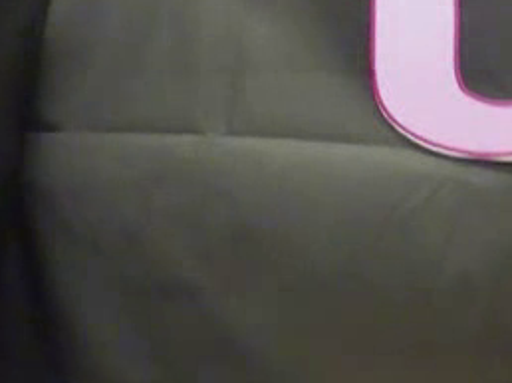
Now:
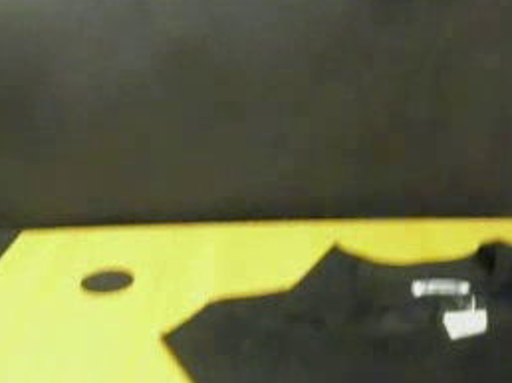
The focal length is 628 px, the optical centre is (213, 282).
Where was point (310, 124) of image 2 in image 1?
out of view
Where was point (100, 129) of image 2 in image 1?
[424, 324]
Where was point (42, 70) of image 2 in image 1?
[375, 251]
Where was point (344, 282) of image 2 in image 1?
out of view
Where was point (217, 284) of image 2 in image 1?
out of view
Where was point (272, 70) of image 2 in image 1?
out of view
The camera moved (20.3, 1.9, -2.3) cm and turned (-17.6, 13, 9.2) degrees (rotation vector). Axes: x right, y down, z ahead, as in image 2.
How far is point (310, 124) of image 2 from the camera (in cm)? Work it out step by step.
In image 1: out of view, so can't triangulate
Depth ≈ 71.0 cm
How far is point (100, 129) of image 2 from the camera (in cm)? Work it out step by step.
In image 1: (424, 324)
Lens distortion: too large to triangulate
Depth ≈ 71.6 cm
